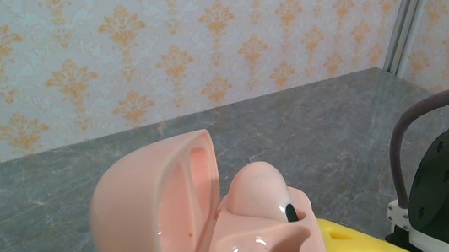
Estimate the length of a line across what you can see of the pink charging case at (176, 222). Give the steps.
Physical size ≈ 4.2 cm
Edge pixels: (91, 222), (316, 222)
Size in the image = 316 − 91 = 225 px
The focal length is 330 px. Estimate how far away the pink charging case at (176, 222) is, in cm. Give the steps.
Depth = focal length × physical size ÷ size in the image = 330 × 4.2 ÷ 225 = 6.2 cm
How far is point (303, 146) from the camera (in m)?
0.516
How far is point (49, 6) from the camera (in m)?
0.387
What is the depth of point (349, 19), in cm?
69.7
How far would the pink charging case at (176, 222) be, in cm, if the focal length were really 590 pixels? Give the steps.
Depth = focal length × physical size ÷ size in the image = 590 × 4.2 ÷ 225 = 11.0 cm
